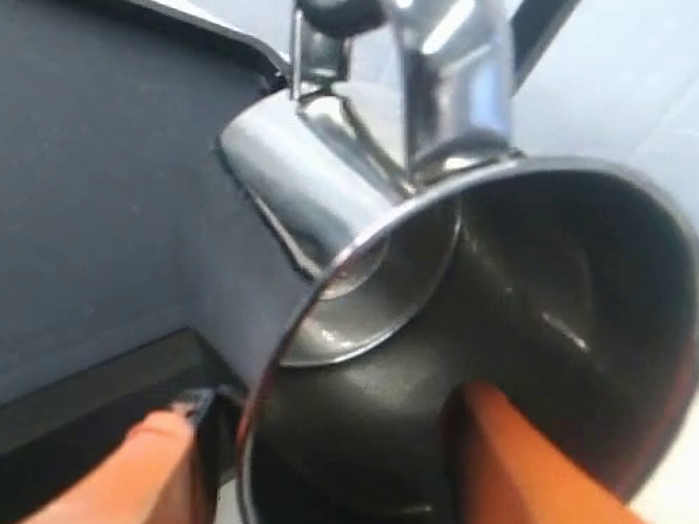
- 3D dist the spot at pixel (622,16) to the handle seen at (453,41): 22 inches
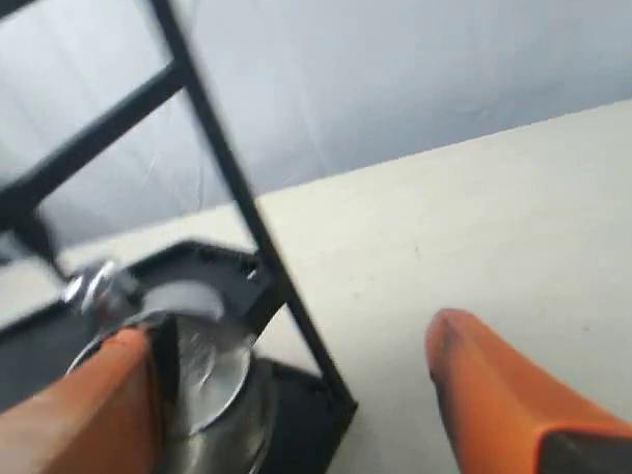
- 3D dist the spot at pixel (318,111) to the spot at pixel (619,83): 16 inches
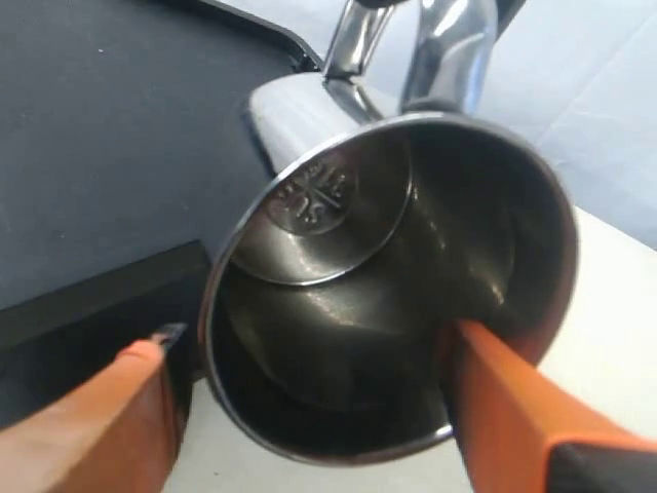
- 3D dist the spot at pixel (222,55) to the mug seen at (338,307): 6 inches
